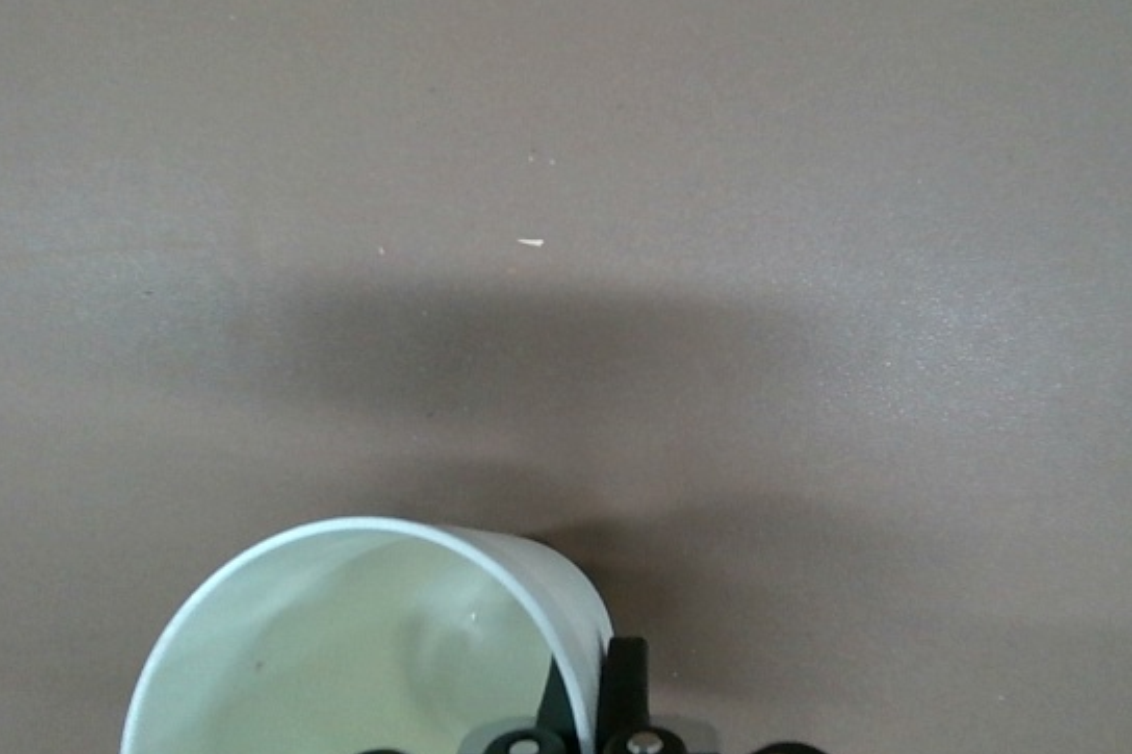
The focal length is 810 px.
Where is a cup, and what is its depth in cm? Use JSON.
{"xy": [346, 638], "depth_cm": 17.9}
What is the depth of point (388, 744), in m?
0.187
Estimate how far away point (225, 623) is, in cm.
14.9
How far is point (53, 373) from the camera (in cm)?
21.4
